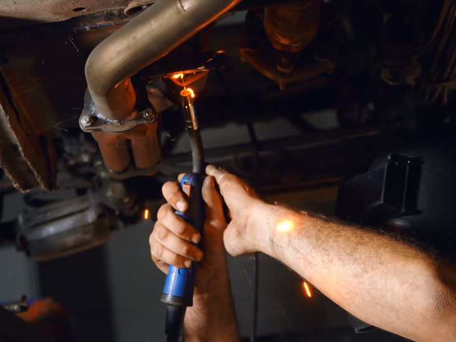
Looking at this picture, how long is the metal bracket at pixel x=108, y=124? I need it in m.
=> 0.078 m
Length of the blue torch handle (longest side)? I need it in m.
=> 0.148 m
